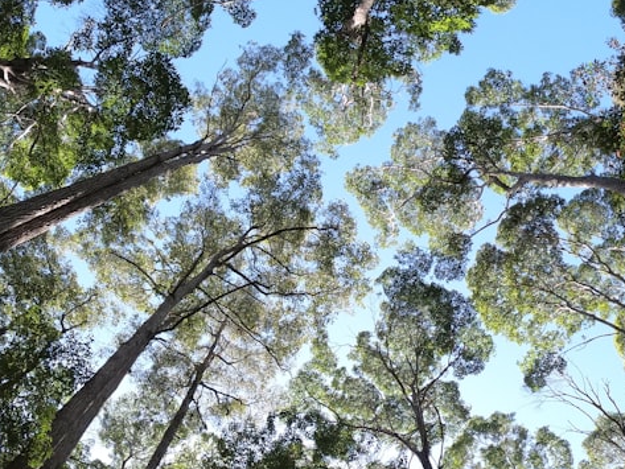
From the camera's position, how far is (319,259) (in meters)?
15.3

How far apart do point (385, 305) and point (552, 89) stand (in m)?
6.30

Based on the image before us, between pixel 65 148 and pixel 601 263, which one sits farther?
pixel 601 263

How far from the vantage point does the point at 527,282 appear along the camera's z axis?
14.0 meters

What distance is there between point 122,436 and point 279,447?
4468mm

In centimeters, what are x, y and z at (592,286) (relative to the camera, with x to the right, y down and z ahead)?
(659, 128, 1413)

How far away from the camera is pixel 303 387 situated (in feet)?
51.0

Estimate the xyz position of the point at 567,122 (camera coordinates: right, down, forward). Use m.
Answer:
(5.56, -2.40, 13.38)

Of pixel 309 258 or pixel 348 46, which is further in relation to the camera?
pixel 309 258

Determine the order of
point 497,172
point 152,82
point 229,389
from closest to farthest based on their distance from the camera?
point 152,82
point 497,172
point 229,389

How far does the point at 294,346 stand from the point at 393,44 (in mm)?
8265

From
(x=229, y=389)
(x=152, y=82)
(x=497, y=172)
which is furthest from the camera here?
(x=229, y=389)

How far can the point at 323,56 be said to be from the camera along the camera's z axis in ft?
33.4

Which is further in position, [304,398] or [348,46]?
[304,398]

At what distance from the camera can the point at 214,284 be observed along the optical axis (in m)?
14.9

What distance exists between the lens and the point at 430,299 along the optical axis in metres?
14.5

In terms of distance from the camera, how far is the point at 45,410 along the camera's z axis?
6.72m

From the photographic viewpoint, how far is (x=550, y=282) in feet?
46.8

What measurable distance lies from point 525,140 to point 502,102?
1039mm

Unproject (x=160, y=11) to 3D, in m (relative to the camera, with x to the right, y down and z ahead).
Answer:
(-2.52, -3.62, 9.90)

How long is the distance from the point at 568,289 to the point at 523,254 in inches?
59.7

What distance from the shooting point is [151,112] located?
9321 millimetres

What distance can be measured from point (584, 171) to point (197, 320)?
9.73m
